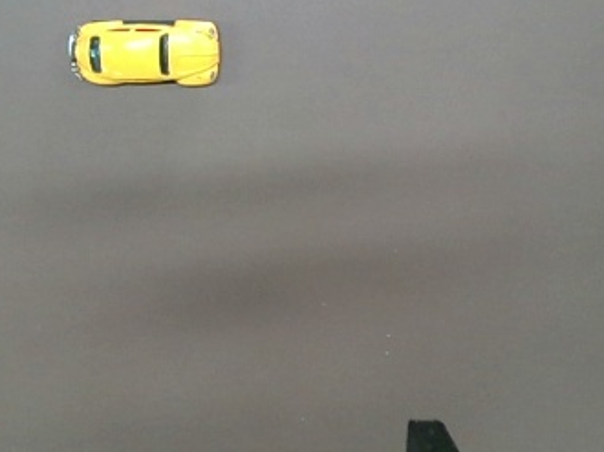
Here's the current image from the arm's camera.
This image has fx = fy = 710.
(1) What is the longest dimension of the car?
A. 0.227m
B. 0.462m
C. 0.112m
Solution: C
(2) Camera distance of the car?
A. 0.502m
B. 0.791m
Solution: A
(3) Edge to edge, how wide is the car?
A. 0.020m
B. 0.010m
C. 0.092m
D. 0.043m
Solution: D
